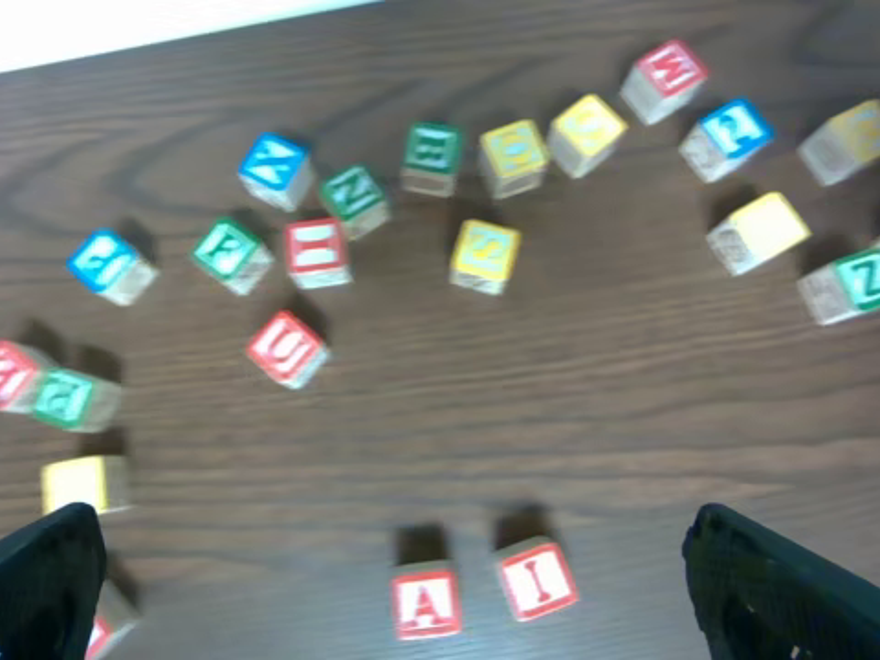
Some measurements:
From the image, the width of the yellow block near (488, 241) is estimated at 32 mm.
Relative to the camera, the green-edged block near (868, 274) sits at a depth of 312 mm.
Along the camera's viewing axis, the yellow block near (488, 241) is 326 mm out.
